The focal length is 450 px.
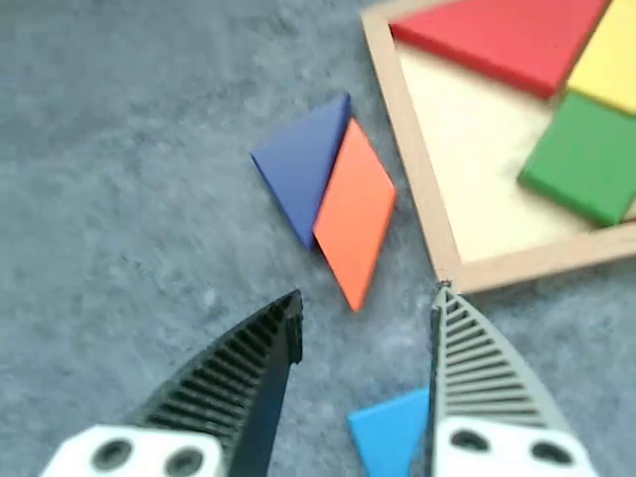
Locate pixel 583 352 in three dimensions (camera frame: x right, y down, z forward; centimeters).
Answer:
(8.8, 3.8, 14.9)

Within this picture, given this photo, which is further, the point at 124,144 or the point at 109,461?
the point at 124,144

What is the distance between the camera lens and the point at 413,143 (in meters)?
0.168

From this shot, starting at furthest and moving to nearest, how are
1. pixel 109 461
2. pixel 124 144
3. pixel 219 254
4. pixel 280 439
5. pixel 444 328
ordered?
1. pixel 124 144
2. pixel 219 254
3. pixel 280 439
4. pixel 444 328
5. pixel 109 461

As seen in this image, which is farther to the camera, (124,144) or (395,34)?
(124,144)

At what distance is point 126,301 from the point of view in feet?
0.614

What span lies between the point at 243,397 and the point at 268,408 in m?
0.012

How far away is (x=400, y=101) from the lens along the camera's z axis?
173 mm

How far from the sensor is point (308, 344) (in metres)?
0.168

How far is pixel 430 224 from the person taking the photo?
0.160 metres

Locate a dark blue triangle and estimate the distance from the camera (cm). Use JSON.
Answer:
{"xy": [303, 178], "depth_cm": 17.2}

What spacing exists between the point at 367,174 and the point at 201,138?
0.078 metres

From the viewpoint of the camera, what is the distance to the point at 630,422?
0.142 m

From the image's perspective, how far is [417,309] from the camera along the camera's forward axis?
6.40 inches

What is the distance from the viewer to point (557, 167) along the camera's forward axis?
153 millimetres

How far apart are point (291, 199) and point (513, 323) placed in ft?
0.297

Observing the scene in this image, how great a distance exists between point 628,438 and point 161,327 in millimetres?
169

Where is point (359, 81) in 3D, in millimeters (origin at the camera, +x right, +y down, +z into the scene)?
(17, -64, 187)
